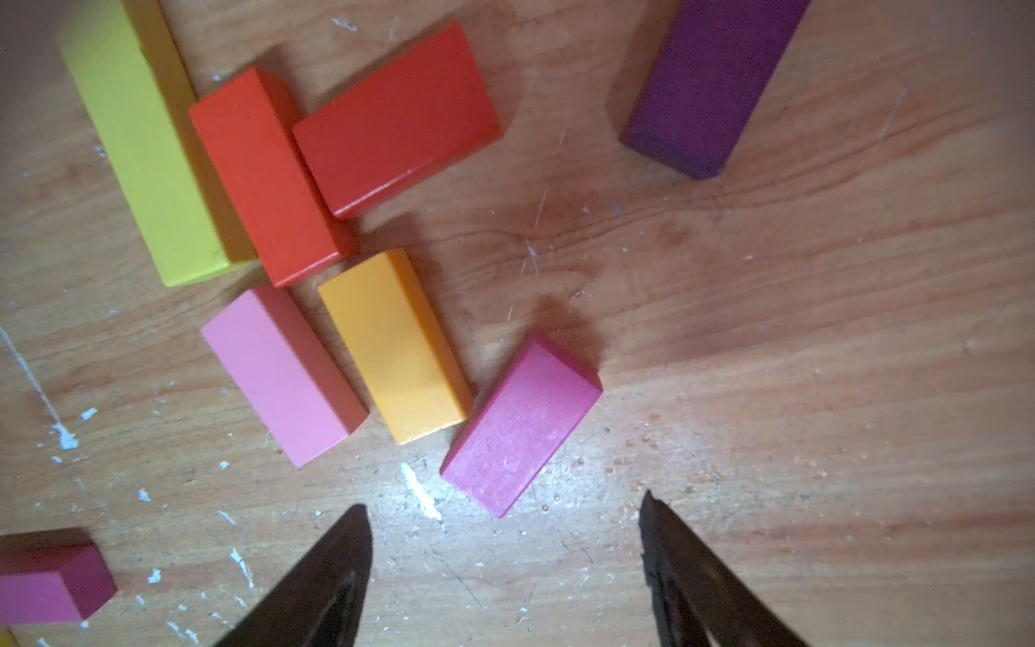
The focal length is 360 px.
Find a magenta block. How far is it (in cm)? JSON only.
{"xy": [547, 392], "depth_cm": 12.2}
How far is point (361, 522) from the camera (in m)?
0.089
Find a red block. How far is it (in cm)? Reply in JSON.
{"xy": [415, 117], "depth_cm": 11.0}
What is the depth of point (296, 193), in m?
0.120
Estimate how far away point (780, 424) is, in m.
0.130
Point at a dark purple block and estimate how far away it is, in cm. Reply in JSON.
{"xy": [728, 39], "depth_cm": 9.6}
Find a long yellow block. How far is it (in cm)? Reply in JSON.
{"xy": [116, 46], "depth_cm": 11.8}
